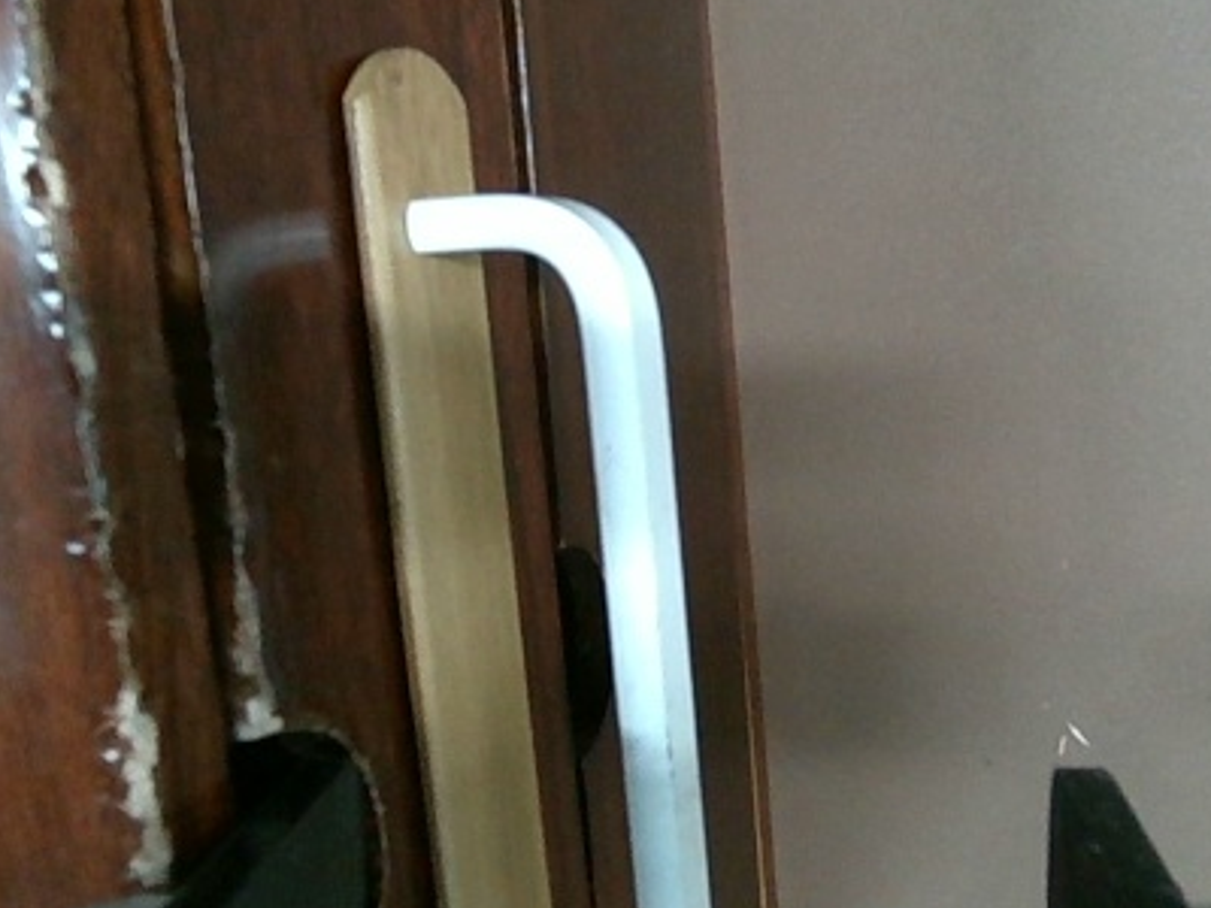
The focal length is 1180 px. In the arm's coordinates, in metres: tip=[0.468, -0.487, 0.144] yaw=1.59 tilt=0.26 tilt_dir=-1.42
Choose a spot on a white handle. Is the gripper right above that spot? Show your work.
White handle: pixel (649, 646)
Where the gripper would land: (704, 831)
Error right in the picture ≈ -0.005 m
Error up in the picture ≈ 0.028 m
Picture right, in the arm's axes = (cos(yaw), sin(yaw)) = (cos(1.59), sin(1.59)) = (-0.019, 1.000)
Picture up, in the arm's axes = (-sin(yaw), cos(yaw)) = (-1.000, -0.019)
Move = error right · picture right + error up · picture up = -0.005 · (-0.019, 1.000) + 0.028 · (-1.000, -0.019) = (-0.028, -0.006) m
Goal = tip + move = (0.468, -0.487) + (-0.028, -0.006) = (0.440, -0.493) m
Length of the move = √((-0.028)² + (-0.006)²) = 0.029 m
Lined up (within 0.02 m)? 0.029 ≥ 0.02, so no
